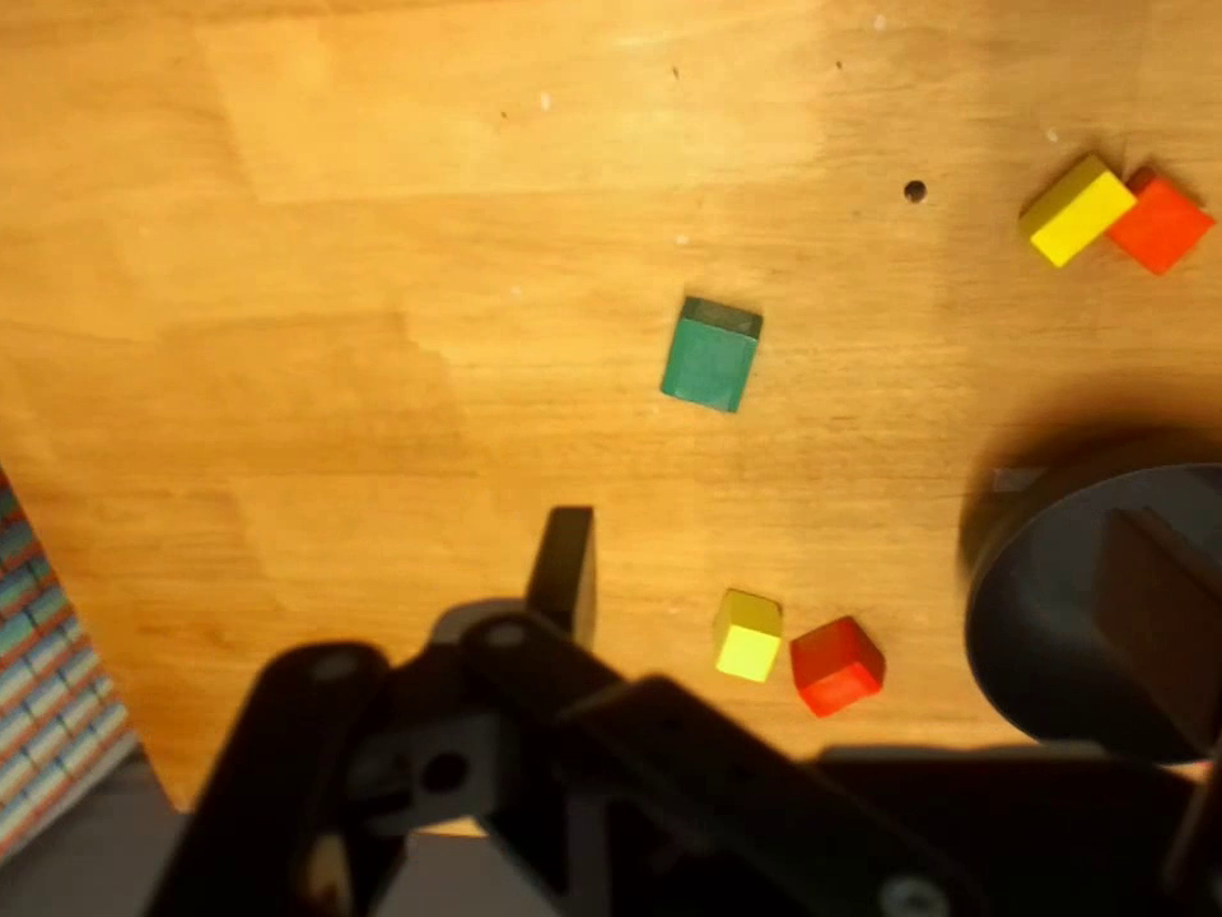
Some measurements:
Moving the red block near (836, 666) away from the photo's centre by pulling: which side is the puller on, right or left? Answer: right
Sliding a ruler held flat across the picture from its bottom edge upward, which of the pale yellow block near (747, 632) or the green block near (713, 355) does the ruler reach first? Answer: the pale yellow block
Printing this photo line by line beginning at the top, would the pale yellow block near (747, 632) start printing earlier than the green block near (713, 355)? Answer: no
